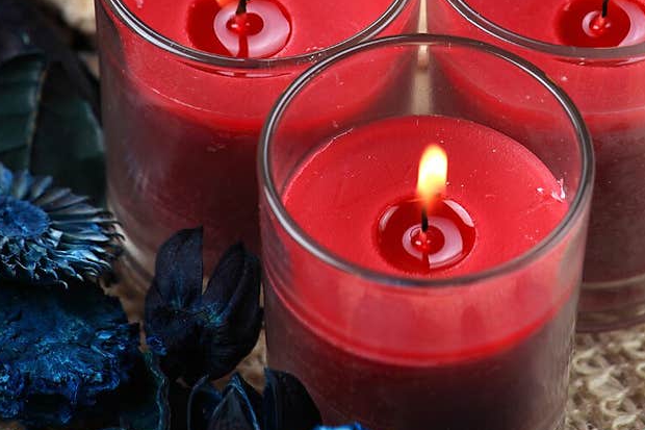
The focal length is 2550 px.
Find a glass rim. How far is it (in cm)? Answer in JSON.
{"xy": [443, 280], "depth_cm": 37.1}
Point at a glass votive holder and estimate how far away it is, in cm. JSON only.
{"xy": [612, 35], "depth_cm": 42.5}
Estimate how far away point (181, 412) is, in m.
0.404
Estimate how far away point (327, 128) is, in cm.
40.4
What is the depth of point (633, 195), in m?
0.421
